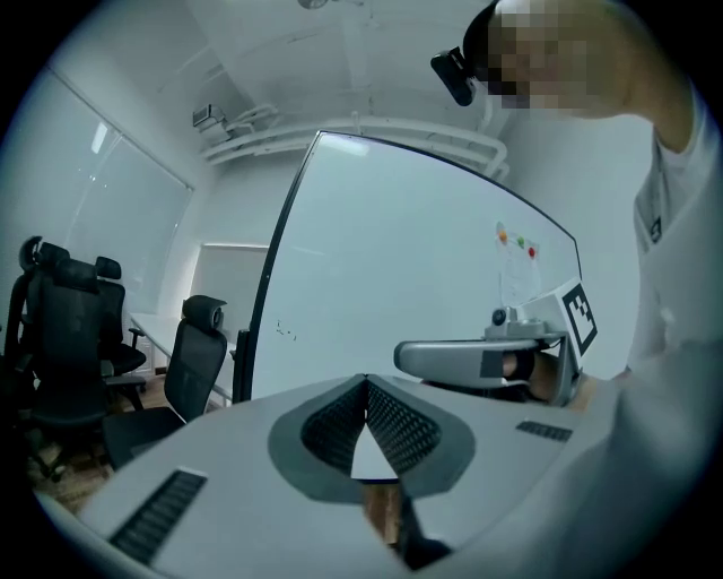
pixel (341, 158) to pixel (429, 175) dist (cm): 23.7
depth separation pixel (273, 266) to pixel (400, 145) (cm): 7.8
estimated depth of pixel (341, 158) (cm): 37.5
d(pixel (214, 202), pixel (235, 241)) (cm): 81.7
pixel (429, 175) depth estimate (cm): 39.2
